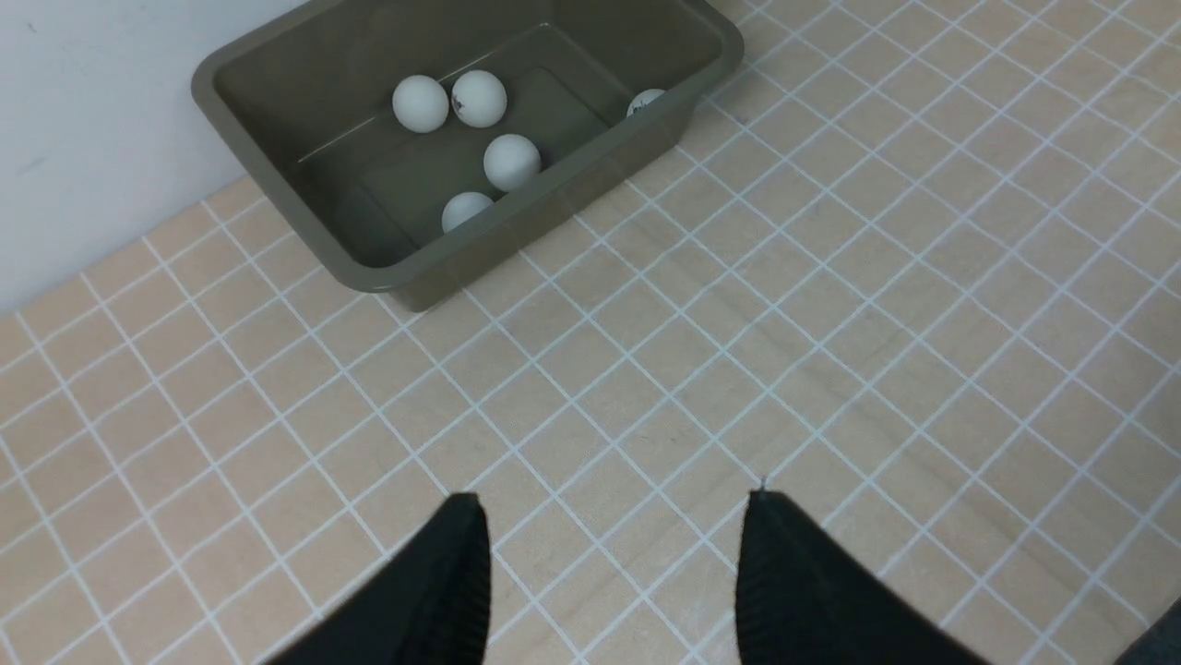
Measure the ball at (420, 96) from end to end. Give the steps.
Actual span ≈ 4.0 cm
Edges: (420, 75), (420, 132)
Span in the image = 132 - 75 = 57 px
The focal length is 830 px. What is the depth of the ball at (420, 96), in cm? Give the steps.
Depth = focal length · actual span / span in the image = 830 · 4.0 / 57 = 58.2 cm
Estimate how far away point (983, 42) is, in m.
0.648
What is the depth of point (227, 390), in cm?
54.1
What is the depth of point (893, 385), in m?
0.519
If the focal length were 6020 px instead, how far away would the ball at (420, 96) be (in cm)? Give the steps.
Depth = focal length · actual span / span in the image = 6020 · 4.0 / 57 = 422.5 cm
